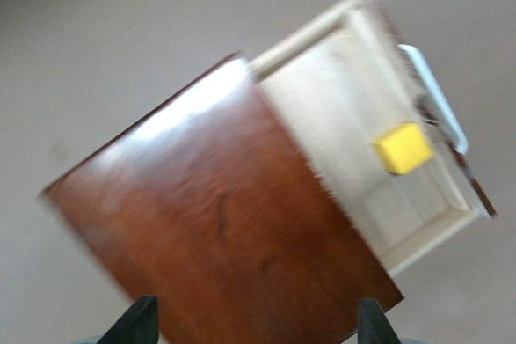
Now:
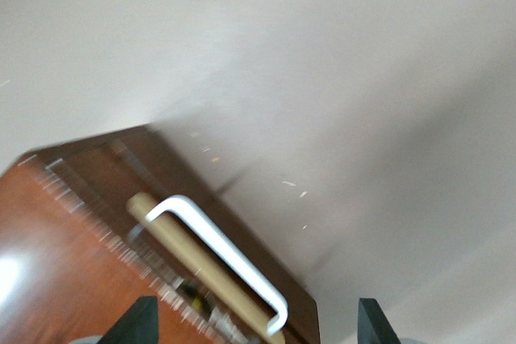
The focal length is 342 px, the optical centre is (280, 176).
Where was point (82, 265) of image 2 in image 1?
[258, 136]
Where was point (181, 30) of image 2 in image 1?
[286, 9]
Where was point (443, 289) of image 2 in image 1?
[454, 236]
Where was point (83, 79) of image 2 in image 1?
[201, 35]
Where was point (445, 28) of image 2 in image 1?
[470, 38]
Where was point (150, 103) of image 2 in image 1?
[251, 61]
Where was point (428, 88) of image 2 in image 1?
[456, 78]
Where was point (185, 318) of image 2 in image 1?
[324, 184]
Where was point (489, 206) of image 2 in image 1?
[490, 172]
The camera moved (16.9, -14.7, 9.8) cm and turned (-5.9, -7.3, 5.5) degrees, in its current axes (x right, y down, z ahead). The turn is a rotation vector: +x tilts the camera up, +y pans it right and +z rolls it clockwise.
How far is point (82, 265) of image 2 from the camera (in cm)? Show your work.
Match in image 1: (258, 136)
Lens distortion: small
Without the rotation = (258, 136) rotated by (5.9, 7.3, -5.5) degrees = (296, 100)
Shift in x = 296 - 82 = 214 px
Pixels from centre = 296 - 280 = 16 px
Depth = (focal length * move right - pixels from centre * move ahead) / shift = (342 * 16.9 - 16 * 9.8) / 214 = (5779.8 - 156.8) / 214 = 5623 / 214 = 26.3 cm
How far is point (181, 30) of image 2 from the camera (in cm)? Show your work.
Match in image 1: (286, 9)
Lens distortion: small
Without the rotation = (286, 9) rotated by (5.9, 7.3, -5.5) degrees = (313, -41)
Shift in x = 313 - 181 = 132 px
Pixels from centre = 313 - 280 = 33 px
Depth = (focal length * move right - pixels from centre * move ahead) / shift = (342 * 16.9 - 33 * 9.8) / 132 = (5779.8 - 323.4) / 132 = 5456.4 / 132 = 41.3 cm
